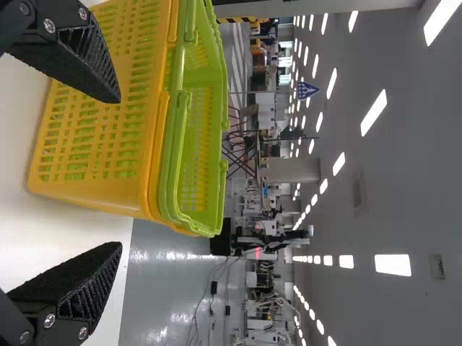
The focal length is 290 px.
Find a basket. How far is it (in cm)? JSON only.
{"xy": [103, 156], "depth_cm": 32.5}
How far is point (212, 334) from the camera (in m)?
4.548
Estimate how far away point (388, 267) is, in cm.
413.0
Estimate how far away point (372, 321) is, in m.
4.680
